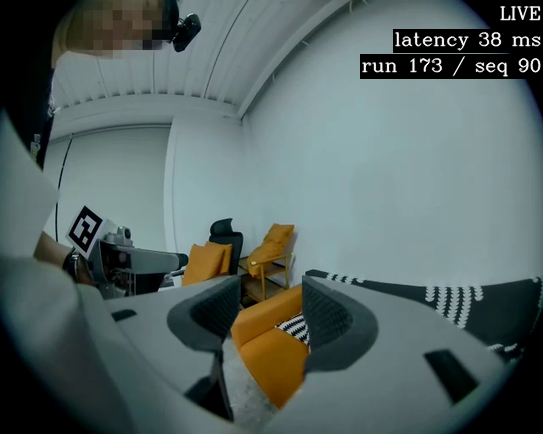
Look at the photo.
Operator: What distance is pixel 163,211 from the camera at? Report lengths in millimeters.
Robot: Estimated at 1189 mm.
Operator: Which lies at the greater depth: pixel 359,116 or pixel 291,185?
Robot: Pixel 291,185.
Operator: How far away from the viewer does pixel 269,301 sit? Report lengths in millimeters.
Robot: About 739 mm from the camera.
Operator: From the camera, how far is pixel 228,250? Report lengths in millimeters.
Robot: Depth: 1046 mm.
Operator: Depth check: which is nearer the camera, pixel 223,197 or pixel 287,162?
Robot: Closer: pixel 287,162
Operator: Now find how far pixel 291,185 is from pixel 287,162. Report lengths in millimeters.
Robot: Somewhere around 219 mm.
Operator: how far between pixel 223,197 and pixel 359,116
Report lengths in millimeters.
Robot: roughly 1440 mm
